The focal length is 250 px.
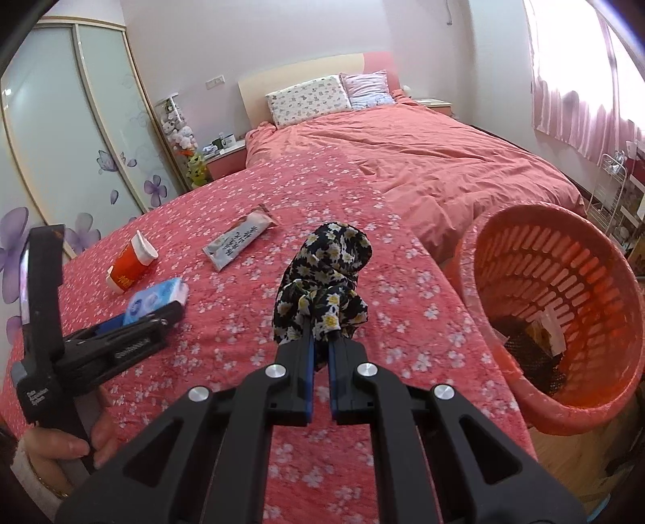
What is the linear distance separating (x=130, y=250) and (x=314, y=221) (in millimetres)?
256

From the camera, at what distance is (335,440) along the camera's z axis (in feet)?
0.387

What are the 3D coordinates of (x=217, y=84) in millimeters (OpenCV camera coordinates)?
(-956, -1649, 1701)

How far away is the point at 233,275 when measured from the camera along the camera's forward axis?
241 mm

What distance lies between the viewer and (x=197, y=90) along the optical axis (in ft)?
5.504

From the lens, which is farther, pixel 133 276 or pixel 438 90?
pixel 438 90

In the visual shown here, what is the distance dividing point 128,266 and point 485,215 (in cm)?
44.8

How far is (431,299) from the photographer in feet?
0.565

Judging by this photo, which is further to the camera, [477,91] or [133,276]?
[477,91]

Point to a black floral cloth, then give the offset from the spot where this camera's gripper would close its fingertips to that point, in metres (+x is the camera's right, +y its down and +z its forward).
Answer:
[327,278], offset (0.002, -0.029, -0.003)

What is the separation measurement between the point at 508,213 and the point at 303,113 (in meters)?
2.000

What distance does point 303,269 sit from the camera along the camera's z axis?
12.7 centimetres

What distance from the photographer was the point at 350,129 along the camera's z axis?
1451mm

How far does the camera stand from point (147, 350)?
12.7 centimetres

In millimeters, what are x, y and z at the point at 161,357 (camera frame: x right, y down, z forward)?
(-147, 87, 183)

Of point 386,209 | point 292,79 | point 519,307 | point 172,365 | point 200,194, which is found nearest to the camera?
point 172,365

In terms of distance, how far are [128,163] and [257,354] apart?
195.9 cm

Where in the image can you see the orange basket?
[597,411]

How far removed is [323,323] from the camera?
0.102m
